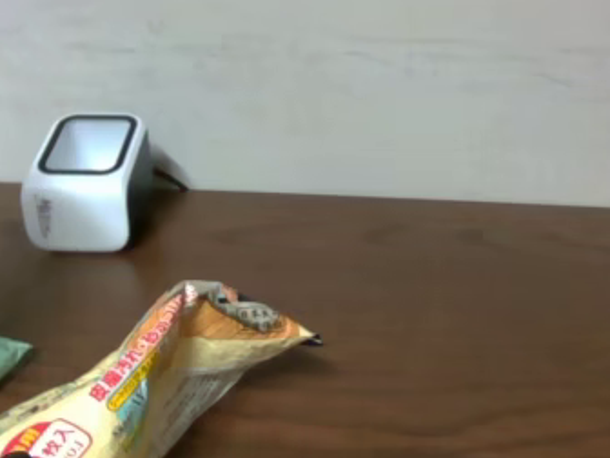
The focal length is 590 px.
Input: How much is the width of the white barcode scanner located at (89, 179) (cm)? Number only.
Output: 10.5
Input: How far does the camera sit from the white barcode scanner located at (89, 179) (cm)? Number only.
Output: 47.5
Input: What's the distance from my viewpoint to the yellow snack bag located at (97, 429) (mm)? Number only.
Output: 235
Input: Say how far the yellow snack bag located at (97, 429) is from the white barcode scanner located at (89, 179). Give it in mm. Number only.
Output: 298
